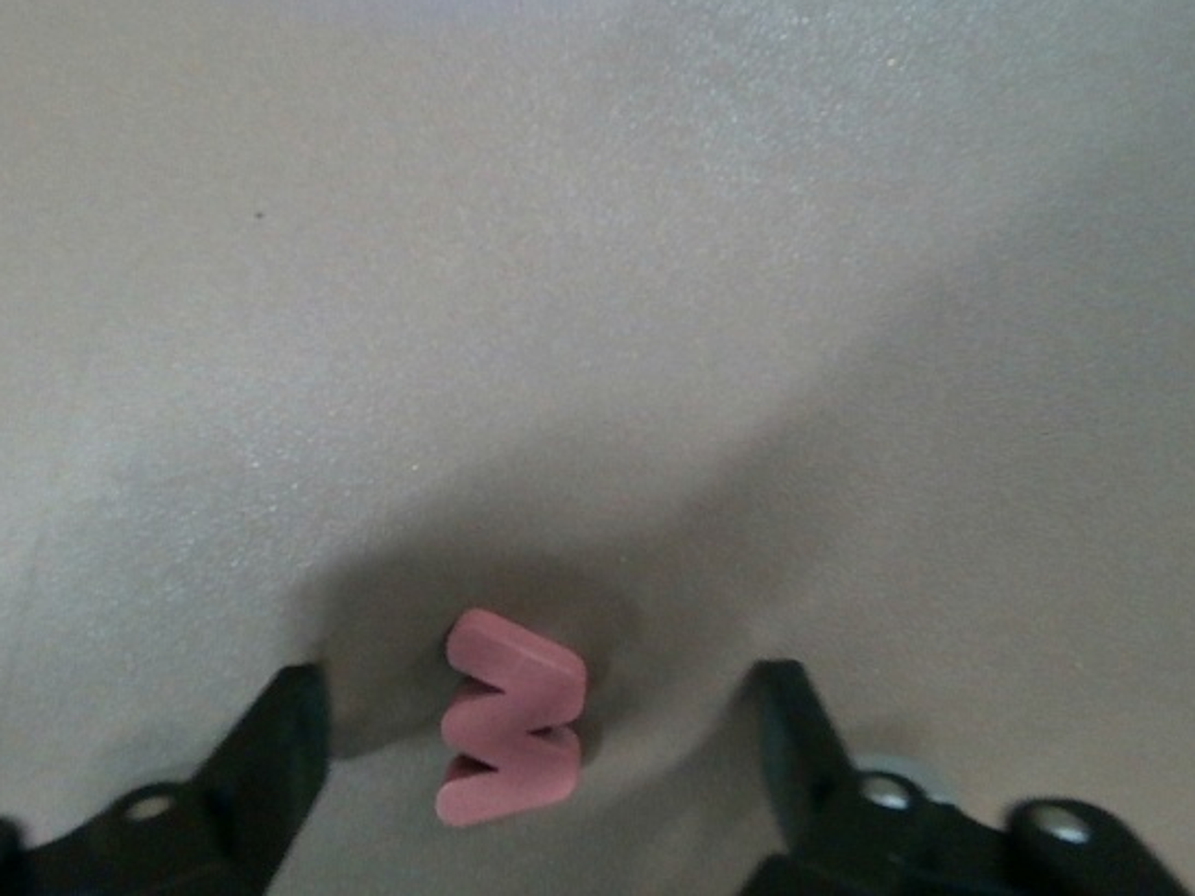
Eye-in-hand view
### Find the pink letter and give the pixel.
(512, 748)

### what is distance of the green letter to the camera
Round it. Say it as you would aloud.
green letter not visible

